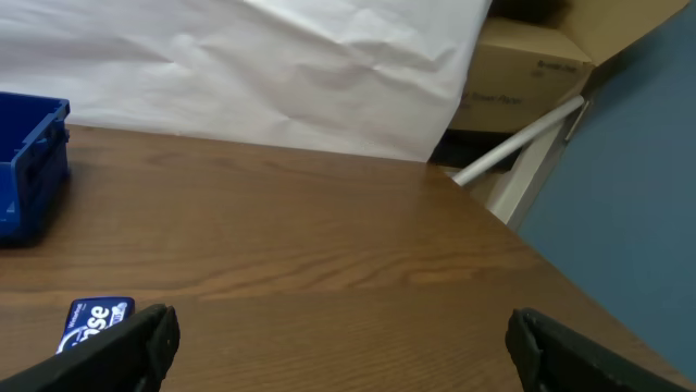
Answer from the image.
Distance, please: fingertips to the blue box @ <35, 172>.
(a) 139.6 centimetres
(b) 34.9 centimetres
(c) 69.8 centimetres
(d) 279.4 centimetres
(b) 34.9 centimetres
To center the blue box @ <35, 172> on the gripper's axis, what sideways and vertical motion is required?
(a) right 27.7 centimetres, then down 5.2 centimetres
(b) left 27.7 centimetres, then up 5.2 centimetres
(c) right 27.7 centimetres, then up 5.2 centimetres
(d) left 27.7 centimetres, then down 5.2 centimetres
(d) left 27.7 centimetres, then down 5.2 centimetres
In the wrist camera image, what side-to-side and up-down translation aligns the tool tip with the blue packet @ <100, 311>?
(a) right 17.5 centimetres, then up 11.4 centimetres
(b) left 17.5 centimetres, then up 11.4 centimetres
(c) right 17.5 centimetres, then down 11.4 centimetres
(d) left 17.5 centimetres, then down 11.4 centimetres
(d) left 17.5 centimetres, then down 11.4 centimetres
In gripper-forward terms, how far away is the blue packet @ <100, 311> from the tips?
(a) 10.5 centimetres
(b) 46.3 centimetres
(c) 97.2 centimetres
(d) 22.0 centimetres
(a) 10.5 centimetres
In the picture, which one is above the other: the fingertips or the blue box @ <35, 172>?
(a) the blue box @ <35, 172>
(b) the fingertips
(a) the blue box @ <35, 172>
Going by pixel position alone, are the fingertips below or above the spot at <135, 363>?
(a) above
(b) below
(a) above
